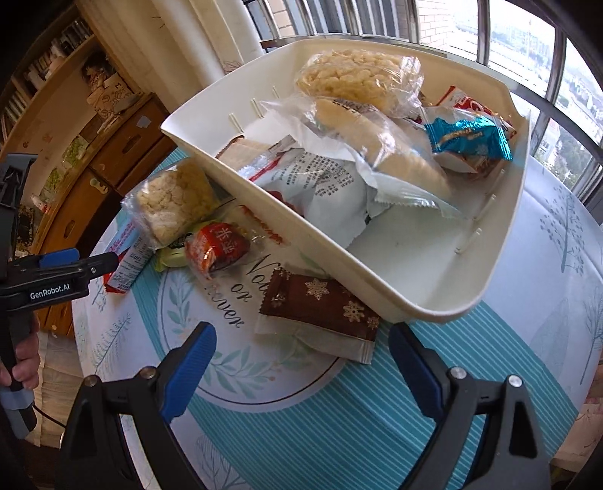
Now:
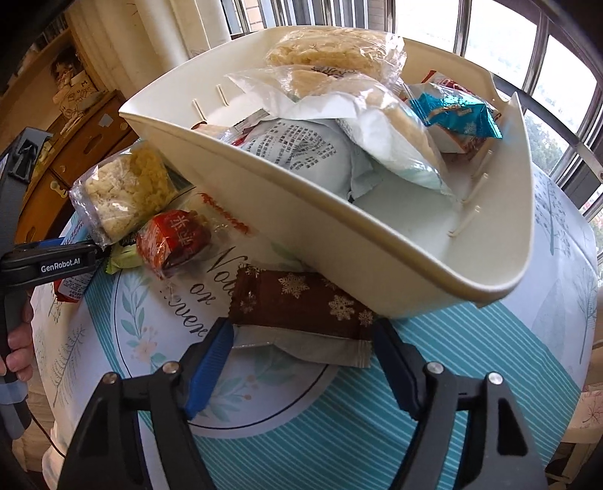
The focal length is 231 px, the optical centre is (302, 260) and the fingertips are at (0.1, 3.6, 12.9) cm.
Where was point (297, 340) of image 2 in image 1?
[314, 334]
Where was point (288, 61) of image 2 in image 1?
[314, 88]
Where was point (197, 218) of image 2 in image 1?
[238, 229]
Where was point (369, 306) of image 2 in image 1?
[377, 313]
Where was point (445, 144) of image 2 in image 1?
[457, 166]
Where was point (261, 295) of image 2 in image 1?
[290, 294]
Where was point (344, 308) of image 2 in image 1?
[356, 312]
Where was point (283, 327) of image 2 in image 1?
[304, 323]
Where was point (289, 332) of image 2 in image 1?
[308, 328]
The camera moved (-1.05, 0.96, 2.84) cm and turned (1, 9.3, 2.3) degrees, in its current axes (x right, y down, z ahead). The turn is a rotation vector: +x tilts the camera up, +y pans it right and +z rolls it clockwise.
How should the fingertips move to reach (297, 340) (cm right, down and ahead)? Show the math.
Match in image 1: (314, 334)
Lens distortion: too large to triangulate
Estimated depth ~ 11.7 cm
Right of the camera ~ -0.3 cm
Down from the camera ~ 4.2 cm
From the fingertips = (right, down, depth) - fingertips = (-0.3, 4.2, 11.7) - (0.1, 3.6, 12.9) = (-0.4, 0.6, -1.2) cm
Between the fingers? yes
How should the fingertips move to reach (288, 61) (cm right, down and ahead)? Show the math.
Match in image 1: (314, 88)
Lens distortion: too large to triangulate
Estimated depth ~ 12.1 cm
Right of the camera ~ -1.0 cm
Down from the camera ~ -14.4 cm
From the fingertips = (right, down, depth) - fingertips = (-1.0, -14.4, 12.1) - (0.1, 3.6, 12.9) = (-1.1, -18.0, -0.8) cm
Between the fingers? no
